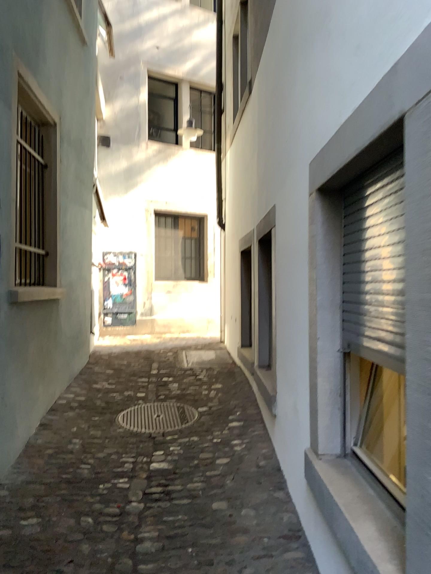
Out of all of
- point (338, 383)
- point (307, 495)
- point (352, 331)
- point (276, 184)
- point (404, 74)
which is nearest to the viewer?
point (404, 74)

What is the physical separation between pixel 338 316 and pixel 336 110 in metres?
0.85

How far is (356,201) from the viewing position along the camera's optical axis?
1826 mm

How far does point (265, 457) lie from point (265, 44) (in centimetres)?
321

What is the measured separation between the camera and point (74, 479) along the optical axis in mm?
2854

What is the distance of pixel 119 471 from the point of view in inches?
118

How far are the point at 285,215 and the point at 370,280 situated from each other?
118 centimetres

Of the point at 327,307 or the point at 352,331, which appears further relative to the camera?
the point at 327,307

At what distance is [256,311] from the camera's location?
4.36 m

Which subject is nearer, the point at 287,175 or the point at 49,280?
the point at 287,175

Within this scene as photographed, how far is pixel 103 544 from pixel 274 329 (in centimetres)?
184

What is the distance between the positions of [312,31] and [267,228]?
6.23 feet

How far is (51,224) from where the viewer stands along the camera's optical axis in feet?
14.2

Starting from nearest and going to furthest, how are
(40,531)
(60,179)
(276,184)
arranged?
(40,531), (276,184), (60,179)

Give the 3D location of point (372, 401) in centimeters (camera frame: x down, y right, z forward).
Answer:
(52, 70, 213)

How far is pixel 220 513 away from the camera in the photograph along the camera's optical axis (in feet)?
8.22

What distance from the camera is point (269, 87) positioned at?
370 centimetres

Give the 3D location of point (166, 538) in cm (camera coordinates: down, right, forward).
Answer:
(123, -24, 231)

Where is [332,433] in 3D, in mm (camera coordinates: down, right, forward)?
(634, 498, 2051)

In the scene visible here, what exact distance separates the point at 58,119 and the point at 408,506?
14.6ft

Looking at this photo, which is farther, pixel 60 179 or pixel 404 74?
pixel 60 179

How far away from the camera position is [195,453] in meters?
3.27

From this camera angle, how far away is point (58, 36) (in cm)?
451
